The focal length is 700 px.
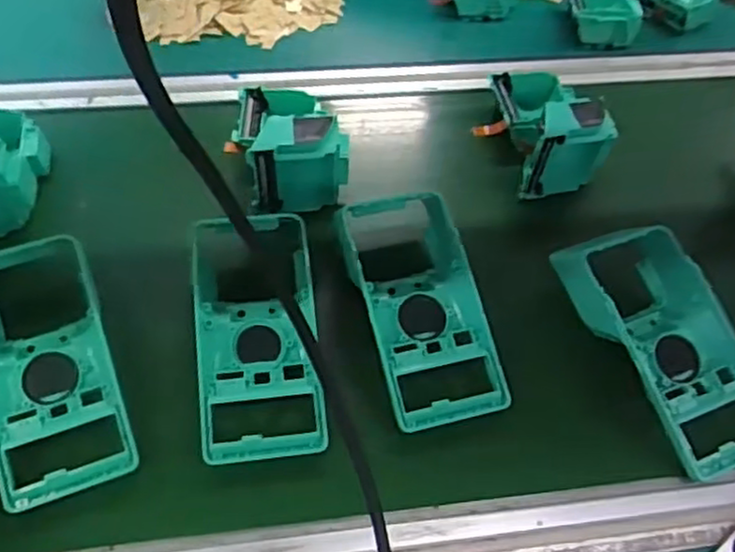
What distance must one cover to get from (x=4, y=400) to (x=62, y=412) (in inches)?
1.45

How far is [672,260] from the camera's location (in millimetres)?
532

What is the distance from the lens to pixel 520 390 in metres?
0.626

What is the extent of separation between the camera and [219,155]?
2.072ft

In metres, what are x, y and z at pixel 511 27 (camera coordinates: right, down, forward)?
(0.157, -0.271, 0.769)

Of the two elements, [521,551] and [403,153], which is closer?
[521,551]

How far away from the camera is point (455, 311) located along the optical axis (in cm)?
51.9

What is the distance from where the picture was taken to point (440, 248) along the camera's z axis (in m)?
0.557

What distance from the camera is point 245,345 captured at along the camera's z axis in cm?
48.8

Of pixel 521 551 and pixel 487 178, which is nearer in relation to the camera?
pixel 521 551

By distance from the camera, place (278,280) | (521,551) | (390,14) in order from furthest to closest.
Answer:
(390,14) → (278,280) → (521,551)

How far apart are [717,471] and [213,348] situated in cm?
34.7

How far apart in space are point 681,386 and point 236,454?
0.998ft

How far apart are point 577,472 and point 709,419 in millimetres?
124

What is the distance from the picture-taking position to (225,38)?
72.4 cm

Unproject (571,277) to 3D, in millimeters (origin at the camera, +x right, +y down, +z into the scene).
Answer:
(153, 1, 528)

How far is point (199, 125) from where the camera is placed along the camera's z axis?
0.633m

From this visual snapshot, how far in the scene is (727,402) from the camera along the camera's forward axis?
1.597 feet

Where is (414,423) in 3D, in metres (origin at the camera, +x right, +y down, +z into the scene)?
(0.032, 0.098, 0.468)

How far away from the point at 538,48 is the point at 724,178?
9.33 inches

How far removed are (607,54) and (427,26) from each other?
195mm

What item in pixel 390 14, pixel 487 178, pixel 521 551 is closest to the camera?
pixel 521 551

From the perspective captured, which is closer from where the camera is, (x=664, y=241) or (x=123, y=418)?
(x=123, y=418)
